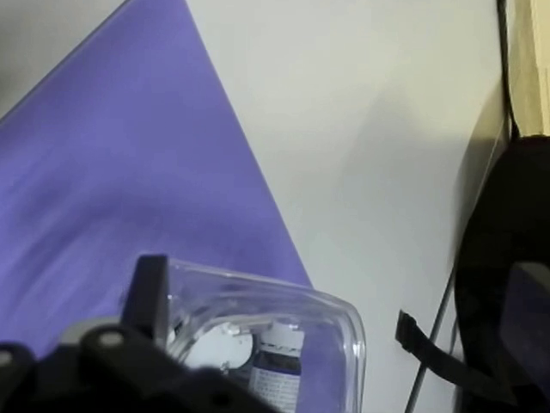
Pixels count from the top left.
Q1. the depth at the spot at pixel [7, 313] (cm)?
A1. 21.8 centimetres

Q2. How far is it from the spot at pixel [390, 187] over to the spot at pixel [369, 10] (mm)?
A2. 143 millimetres

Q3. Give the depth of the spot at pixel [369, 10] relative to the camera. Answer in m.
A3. 0.484 metres

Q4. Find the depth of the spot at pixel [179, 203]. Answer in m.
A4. 0.297 metres

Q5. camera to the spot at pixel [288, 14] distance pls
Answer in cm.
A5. 38.0 centimetres

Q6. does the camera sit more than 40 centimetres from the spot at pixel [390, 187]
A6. Yes

